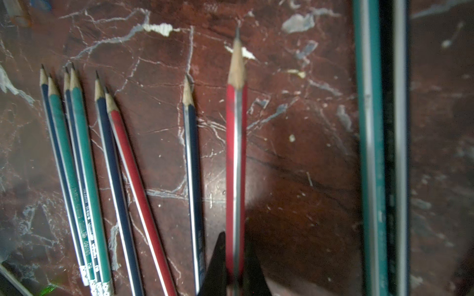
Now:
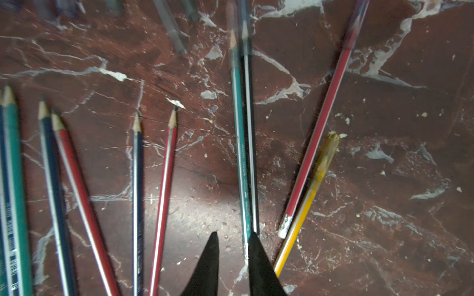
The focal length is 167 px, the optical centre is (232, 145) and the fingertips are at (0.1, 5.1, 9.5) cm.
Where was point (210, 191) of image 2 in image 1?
[300, 199]
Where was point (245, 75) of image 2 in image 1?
out of view
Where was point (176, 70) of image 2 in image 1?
out of view
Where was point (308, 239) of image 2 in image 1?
out of view
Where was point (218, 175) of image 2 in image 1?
[316, 173]
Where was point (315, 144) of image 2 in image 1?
out of view
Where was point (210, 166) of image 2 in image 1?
[300, 157]
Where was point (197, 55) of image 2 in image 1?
out of view
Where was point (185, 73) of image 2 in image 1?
out of view
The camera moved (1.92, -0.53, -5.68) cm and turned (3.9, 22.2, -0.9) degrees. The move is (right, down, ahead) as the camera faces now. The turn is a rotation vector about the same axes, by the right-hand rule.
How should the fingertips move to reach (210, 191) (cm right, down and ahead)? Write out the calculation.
Match in image 1: (300, 199)
Lens distortion: small
Corrected for the turn = (300, 199) rotated by (-3.9, -22.2, 0.9) degrees = (232, 208)
Shift in x = 232 − 210 = 22 px
Pixels from centre = 232 − 232 = 0 px
Depth = (focal length × move right − pixels from centre × move ahead) ÷ shift = (167 × 1.92 − 0 × (-5.68)) ÷ 22 = (320.64 − 0) ÷ 22 = 320.64 ÷ 22 = 14.6 cm
Right of the camera ≈ -1.9 cm
Down from the camera ≈ 3.7 cm
Offset = (right, down, depth) − fingertips = (-1.9, 3.7, 14.6) − (0.1, 5.1, 9.5) = (-2.0, -1.4, 5.1) cm
If I closed now, would that point be between the fingertips? no
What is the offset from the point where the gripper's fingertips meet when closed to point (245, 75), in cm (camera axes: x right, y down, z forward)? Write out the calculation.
Match in image 1: out of view, so can't triangulate
Depth ≈ 13.3 cm
Right of the camera ≈ 1.0 cm
Down from the camera ≈ -5.3 cm
Offset = (right, down, depth) − fingertips = (1.0, -5.3, 13.3) − (0.1, 5.1, 9.5) = (0.9, -10.4, 3.8) cm
If I closed now, would that point be between the fingertips? no
